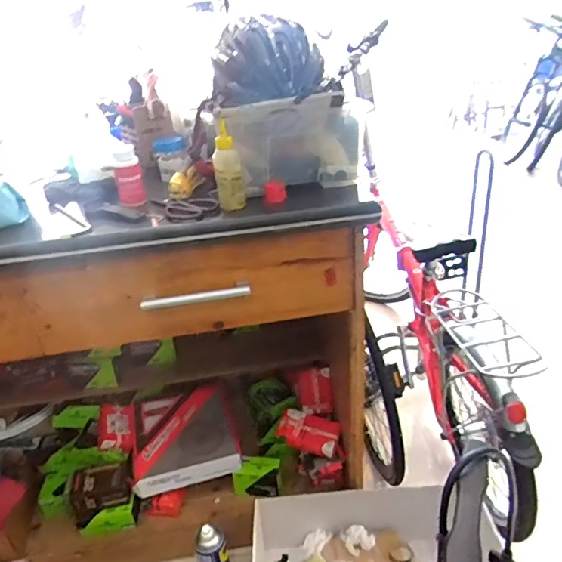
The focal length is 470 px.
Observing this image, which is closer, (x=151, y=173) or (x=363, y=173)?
(x=151, y=173)

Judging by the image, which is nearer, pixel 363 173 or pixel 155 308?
pixel 155 308

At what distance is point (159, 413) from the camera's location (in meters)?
1.240

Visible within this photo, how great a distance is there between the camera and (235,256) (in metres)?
0.810

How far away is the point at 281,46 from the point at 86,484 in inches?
39.85

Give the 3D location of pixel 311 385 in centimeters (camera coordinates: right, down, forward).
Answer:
(7.8, 26.7, 120.9)

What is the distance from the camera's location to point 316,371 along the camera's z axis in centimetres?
120.7

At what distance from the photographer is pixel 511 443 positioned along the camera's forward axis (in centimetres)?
91.4

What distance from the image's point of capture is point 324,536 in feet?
3.810

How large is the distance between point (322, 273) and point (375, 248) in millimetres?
1264

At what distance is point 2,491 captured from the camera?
105.1cm

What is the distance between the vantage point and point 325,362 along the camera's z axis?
1.208m

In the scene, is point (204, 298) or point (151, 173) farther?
point (151, 173)

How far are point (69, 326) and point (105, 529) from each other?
0.565 m

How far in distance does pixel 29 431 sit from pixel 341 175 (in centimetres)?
107.9

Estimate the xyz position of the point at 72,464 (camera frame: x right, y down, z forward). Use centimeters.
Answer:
(-53.9, 47.5, 122.7)

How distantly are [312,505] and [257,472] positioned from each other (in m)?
0.150

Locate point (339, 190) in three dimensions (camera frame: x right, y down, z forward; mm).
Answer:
(105, -162, 849)

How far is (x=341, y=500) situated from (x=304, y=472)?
0.111 metres

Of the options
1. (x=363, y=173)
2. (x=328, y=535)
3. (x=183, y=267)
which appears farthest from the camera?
(x=363, y=173)

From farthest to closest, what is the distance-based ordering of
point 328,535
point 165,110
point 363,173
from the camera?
point 363,173 → point 328,535 → point 165,110

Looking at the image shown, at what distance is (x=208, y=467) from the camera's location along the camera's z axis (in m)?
1.134

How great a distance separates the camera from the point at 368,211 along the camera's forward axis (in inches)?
30.93
